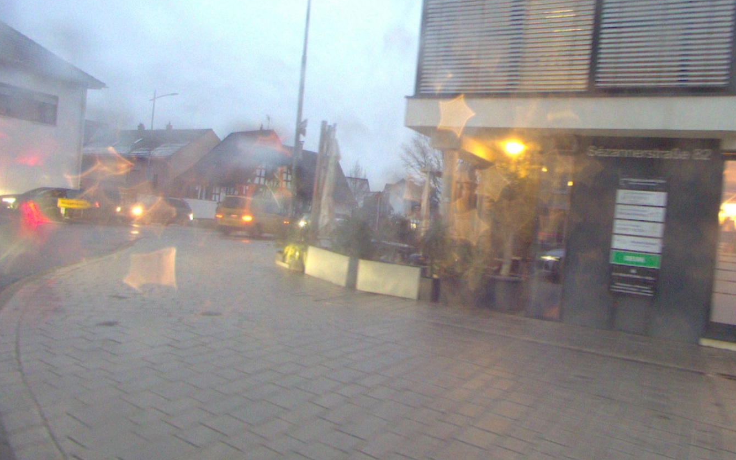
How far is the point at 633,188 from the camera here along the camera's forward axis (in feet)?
26.3

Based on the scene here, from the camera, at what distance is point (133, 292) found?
7276 mm

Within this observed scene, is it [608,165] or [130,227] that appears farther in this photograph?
[130,227]

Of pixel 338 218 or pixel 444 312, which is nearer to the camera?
pixel 444 312

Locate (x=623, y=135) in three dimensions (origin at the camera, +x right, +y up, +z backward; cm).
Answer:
(387, 138, -798)

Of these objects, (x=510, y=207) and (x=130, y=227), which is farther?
(x=130, y=227)

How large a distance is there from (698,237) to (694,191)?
0.65 m

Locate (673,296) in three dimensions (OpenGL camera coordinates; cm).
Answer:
(453, -94, -776)

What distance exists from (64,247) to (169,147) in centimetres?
5048

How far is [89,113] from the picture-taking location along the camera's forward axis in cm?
3522

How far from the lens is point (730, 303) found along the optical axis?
758 centimetres

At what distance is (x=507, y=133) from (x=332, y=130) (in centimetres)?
419

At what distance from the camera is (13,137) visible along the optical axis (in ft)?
104

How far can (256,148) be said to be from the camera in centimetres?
5121

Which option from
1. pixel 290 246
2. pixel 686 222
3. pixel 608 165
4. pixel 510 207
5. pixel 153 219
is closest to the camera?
pixel 686 222

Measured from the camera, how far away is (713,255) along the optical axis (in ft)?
24.9

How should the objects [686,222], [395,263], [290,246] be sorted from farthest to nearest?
1. [290,246]
2. [395,263]
3. [686,222]

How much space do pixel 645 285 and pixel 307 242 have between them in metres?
6.42

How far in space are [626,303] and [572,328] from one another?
0.88 meters

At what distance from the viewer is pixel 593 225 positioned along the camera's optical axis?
327 inches

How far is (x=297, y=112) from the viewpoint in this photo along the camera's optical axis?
491 inches

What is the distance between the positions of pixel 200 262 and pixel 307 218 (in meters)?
2.24

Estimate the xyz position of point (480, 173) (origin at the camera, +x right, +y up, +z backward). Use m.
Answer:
(2.55, 1.22, -12.12)
